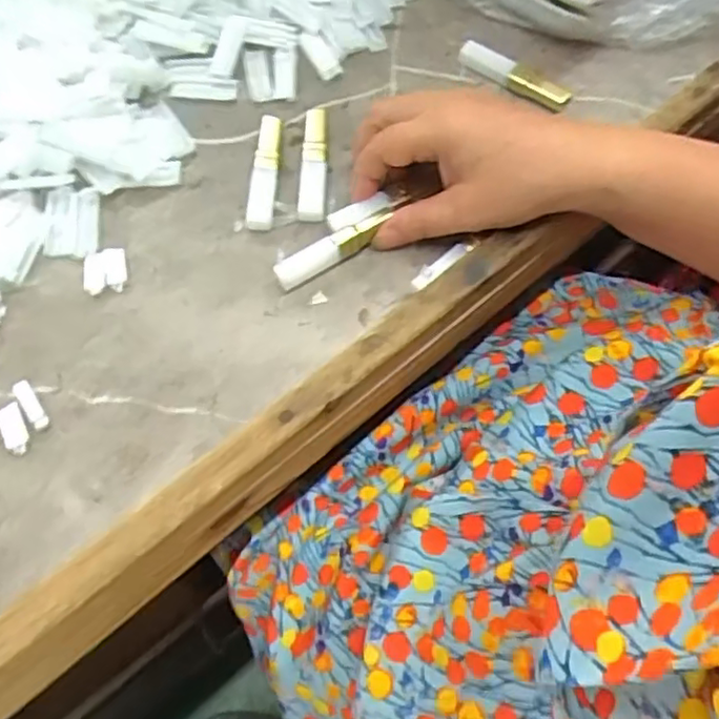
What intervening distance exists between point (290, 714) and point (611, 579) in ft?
0.803

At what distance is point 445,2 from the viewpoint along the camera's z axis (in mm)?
462

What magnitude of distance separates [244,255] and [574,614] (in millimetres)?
252

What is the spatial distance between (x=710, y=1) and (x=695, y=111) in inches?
3.63

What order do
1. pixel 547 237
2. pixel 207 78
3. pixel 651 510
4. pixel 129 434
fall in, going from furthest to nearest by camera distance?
pixel 207 78 > pixel 547 237 > pixel 129 434 > pixel 651 510

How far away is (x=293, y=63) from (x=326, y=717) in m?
0.387

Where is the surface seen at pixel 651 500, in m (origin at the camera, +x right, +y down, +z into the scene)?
(0.103, 0.050, 0.242)

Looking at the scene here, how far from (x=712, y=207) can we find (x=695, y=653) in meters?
0.232

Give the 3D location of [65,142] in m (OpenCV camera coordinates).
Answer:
(-0.167, -0.124, 0.389)

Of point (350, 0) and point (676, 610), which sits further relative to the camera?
point (350, 0)

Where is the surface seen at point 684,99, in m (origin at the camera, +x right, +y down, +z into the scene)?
(0.193, -0.154, 0.408)

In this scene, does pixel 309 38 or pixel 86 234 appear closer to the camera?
pixel 86 234

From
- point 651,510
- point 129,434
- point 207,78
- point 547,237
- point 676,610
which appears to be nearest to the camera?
point 676,610

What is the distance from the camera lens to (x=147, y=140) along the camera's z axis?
0.401 metres

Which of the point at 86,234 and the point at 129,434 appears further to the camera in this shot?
the point at 86,234

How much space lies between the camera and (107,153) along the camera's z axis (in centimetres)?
39.0

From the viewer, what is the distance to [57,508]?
0.326 m

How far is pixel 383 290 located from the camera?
1.251ft

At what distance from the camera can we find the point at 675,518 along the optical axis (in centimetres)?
24.1

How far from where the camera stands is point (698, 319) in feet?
1.281

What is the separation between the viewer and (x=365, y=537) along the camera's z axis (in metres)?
0.386

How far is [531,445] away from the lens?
379 millimetres

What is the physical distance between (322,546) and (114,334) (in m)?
0.170
